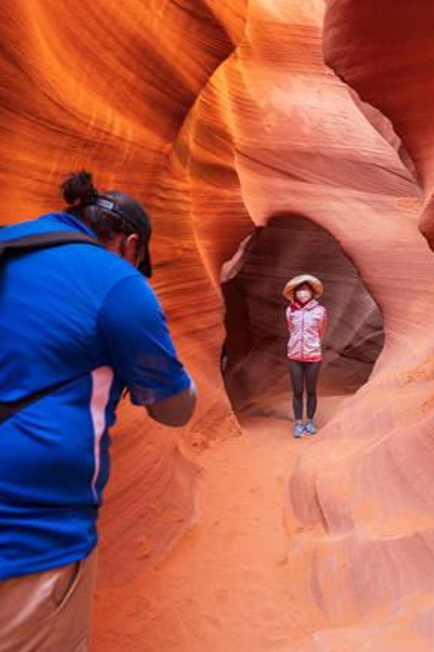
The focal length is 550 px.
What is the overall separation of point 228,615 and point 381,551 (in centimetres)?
91

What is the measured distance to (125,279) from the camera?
1421mm

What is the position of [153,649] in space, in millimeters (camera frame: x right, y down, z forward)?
(-306, 1614, 2890)

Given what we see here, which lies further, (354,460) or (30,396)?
(354,460)

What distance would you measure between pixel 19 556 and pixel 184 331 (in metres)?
4.63

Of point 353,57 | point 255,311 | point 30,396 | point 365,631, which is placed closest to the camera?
point 30,396

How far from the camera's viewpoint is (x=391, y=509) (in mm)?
3520

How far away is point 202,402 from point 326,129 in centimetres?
556

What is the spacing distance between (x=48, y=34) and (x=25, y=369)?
95.7 inches

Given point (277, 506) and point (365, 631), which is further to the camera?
point (277, 506)

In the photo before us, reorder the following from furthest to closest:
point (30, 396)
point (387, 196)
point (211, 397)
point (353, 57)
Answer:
point (387, 196)
point (211, 397)
point (353, 57)
point (30, 396)

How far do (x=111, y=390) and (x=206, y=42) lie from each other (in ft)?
12.7

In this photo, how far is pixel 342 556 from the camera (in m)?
3.36

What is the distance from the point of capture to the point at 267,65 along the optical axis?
939 centimetres

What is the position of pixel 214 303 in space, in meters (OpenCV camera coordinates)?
(-0.01, -0.27, 6.43)

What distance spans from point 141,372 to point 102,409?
0.43ft

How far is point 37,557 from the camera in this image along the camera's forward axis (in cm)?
134

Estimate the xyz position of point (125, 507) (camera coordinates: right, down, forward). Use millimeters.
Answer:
(-576, 1163, 3698)

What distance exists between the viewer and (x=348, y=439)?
16.8 ft

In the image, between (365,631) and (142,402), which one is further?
(365,631)

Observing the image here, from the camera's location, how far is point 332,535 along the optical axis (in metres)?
3.69

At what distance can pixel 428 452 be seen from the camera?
358 cm

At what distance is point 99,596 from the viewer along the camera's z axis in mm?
3356
